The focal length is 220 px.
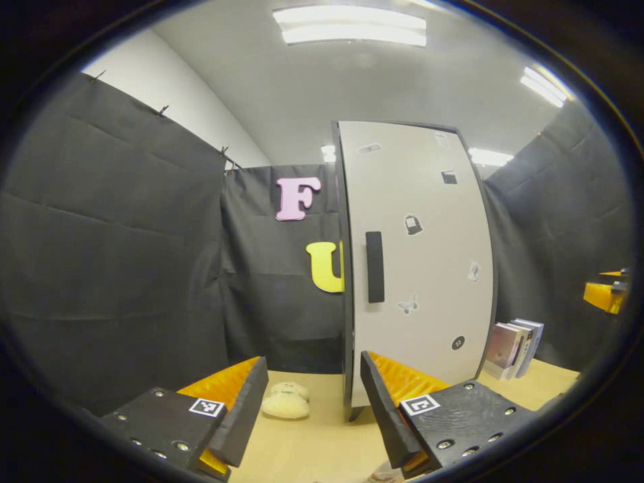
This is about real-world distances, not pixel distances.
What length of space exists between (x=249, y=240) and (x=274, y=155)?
3.11 metres

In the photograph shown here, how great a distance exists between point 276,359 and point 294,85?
3.14 metres

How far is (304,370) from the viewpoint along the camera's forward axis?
1039 millimetres

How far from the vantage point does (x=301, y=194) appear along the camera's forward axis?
148.1 cm

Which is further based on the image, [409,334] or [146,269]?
[146,269]

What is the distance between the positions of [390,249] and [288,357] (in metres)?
0.98

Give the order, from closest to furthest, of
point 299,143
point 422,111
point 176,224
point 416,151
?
1. point 416,151
2. point 176,224
3. point 422,111
4. point 299,143

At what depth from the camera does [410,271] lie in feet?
1.64

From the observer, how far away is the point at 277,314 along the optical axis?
3.678ft

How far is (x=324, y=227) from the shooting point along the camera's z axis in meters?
1.38

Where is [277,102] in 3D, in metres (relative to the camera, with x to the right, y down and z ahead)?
(-0.571, -2.190, 2.332)

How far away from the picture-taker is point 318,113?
8.323 feet

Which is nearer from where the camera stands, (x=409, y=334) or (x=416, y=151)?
(x=409, y=334)

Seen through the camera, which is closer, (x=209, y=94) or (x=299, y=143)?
(x=209, y=94)

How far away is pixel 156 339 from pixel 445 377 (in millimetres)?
1117

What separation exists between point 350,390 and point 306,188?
1402mm

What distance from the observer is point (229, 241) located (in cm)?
123.6

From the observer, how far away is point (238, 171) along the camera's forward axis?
149.8 cm

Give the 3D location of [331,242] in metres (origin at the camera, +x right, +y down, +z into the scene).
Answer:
(0.061, 0.007, 1.341)

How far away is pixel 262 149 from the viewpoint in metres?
3.54

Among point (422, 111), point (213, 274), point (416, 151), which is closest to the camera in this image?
point (416, 151)

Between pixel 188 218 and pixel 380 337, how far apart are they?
3.738 feet

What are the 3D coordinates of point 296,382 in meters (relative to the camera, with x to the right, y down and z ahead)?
(-0.104, 0.745, 0.796)
